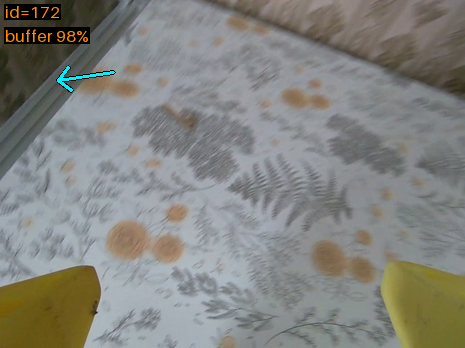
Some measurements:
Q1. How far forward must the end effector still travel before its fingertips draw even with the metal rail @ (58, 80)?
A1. Around 32.0 cm forward.

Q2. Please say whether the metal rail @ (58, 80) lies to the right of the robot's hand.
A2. no

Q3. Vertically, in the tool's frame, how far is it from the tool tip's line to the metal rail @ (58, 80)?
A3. 2.2 cm up relative to the gripper axis.

